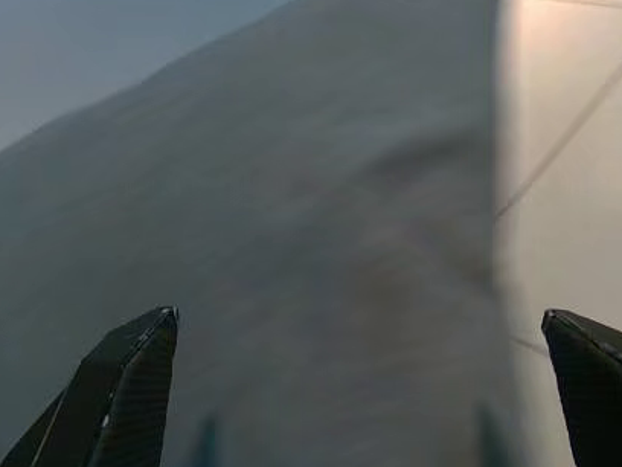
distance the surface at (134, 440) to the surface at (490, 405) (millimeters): 95
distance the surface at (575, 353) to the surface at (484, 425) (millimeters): 51
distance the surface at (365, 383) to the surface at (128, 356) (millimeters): 74
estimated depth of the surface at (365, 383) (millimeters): 150
